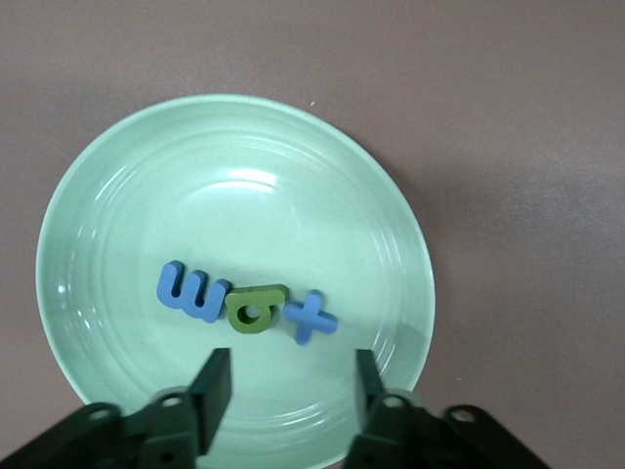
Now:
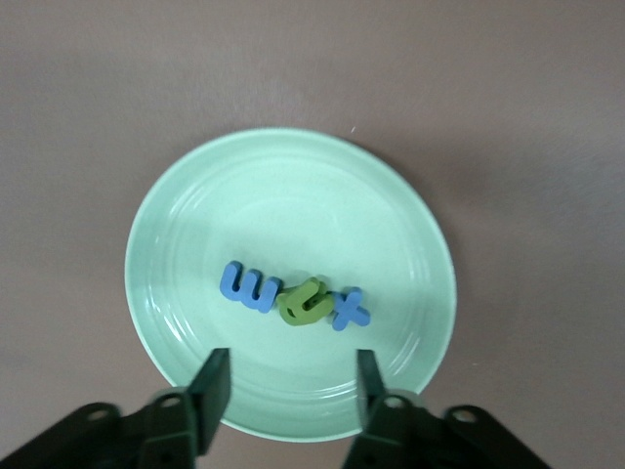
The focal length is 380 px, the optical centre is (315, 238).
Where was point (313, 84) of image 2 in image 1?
[268, 52]
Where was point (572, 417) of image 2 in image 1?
[569, 439]
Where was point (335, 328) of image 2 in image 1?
[297, 341]
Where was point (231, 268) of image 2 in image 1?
[171, 268]
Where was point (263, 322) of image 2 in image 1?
[209, 334]
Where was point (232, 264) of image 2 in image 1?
[172, 264]
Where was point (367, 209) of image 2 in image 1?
[331, 197]
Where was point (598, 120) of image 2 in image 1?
[587, 95]
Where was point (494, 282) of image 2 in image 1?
[478, 283]
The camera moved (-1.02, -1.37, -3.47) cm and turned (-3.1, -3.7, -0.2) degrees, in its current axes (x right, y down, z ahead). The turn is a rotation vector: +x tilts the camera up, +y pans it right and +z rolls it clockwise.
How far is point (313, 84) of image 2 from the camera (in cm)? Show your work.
Match in image 1: (268, 52)
Lens distortion: small
With the camera's turn undone = (268, 52) rotated by (3.1, 3.7, 0.2) degrees = (292, 27)
Disparity in y = 27 - 84 = -57 px
Pixels from centre = 27 - 238 = -211 px
Depth = (focal length * move down - pixels from centre * move ahead) / disparity = (380 * (-1.37) - (-211) * (-3.47)) / (-57) = (-520.6 - 732.17) / (-57) = -1252.77 / (-57) = 22.0 cm
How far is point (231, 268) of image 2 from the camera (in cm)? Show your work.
Match in image 1: (171, 268)
Lens distortion: small
With the camera's turn undone = (171, 268) rotated by (3.1, 3.7, 0.2) degrees = (199, 246)
Disparity in x = 199 - 231 = -32 px
Pixels from centre = 199 - 315 = -116 px
Depth = (focal length * move right - pixels from centre * move ahead) / disparity = (380 * (-1.02) - (-116) * (-3.47)) / (-32) = (-387.6 - 402.52) / (-32) = -790.12 / (-32) = 24.7 cm
